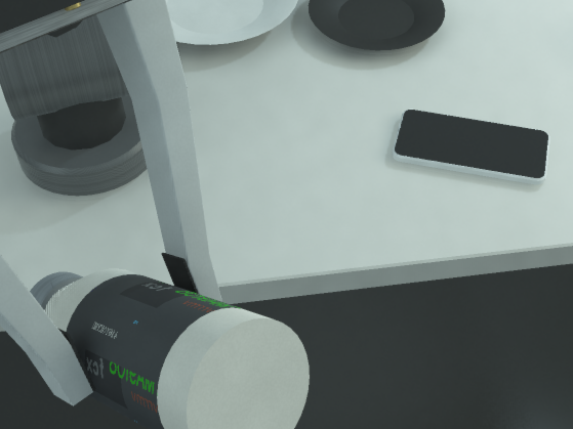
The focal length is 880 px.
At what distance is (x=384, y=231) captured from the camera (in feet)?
2.52

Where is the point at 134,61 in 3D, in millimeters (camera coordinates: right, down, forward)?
(-48, -49, 285)

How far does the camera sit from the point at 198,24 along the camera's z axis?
970 mm

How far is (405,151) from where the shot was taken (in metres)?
0.82

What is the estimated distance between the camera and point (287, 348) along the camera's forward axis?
0.873 ft

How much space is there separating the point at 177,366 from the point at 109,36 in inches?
4.37

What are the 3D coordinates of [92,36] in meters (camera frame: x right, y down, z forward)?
(-0.155, -0.144, 0.718)

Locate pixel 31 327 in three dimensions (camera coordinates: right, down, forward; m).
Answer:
(-0.077, 0.034, 0.271)

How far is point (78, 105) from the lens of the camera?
761mm

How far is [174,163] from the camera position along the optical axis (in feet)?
0.97

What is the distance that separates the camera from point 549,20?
96.6 centimetres

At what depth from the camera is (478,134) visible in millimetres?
835

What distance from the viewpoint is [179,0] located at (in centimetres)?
100.0
